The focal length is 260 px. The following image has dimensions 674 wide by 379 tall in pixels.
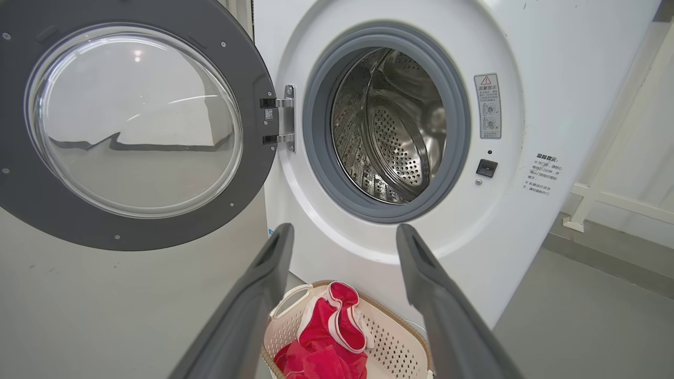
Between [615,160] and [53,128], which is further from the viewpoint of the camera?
[615,160]

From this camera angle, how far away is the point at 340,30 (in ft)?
1.381

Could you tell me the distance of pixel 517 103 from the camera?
0.301 m

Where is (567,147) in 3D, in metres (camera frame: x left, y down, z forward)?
(-0.256, -0.045, 0.276)

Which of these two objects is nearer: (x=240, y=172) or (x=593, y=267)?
(x=240, y=172)

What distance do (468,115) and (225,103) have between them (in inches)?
15.34

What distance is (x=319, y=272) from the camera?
65.1 centimetres

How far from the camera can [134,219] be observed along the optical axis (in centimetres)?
43.9

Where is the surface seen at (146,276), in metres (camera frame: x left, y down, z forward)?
(0.540, 0.252, 0.729)

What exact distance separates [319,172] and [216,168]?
0.680ft

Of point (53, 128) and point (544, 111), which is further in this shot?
point (53, 128)

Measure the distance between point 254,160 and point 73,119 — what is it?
10.93 inches

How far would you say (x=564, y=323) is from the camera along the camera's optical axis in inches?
26.07

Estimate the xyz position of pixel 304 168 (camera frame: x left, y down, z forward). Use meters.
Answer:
(0.069, -0.044, 0.593)

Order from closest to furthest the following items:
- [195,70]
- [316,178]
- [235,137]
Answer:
[195,70]
[235,137]
[316,178]

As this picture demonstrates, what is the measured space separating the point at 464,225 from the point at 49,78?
60.4 centimetres

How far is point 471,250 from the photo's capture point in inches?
15.03

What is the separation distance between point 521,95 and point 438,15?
14.5 centimetres

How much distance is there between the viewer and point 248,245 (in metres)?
0.878

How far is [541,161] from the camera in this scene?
0.295 m

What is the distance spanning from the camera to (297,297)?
0.533 meters

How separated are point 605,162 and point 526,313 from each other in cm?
59.2

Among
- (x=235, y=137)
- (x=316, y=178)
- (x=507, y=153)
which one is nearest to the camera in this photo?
(x=507, y=153)
